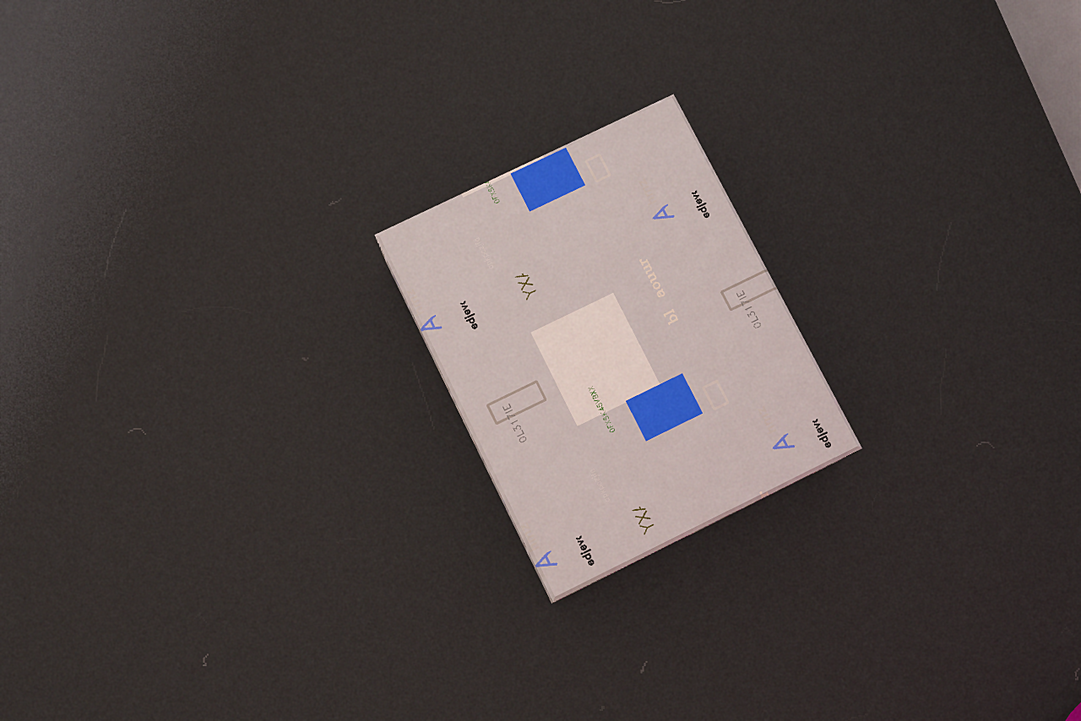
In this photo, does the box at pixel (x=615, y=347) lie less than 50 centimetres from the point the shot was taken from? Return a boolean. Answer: True
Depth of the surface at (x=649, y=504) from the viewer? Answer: Around 29.8 centimetres.
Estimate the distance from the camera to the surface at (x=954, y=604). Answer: Around 32.2 centimetres.
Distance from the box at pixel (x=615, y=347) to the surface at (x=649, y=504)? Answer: Around 3.3 centimetres.
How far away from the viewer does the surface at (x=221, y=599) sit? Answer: Around 32.2 centimetres.
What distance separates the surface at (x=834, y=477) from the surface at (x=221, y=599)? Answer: Around 14.0 centimetres.
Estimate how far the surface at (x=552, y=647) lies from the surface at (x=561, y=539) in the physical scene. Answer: Around 3.6 centimetres.
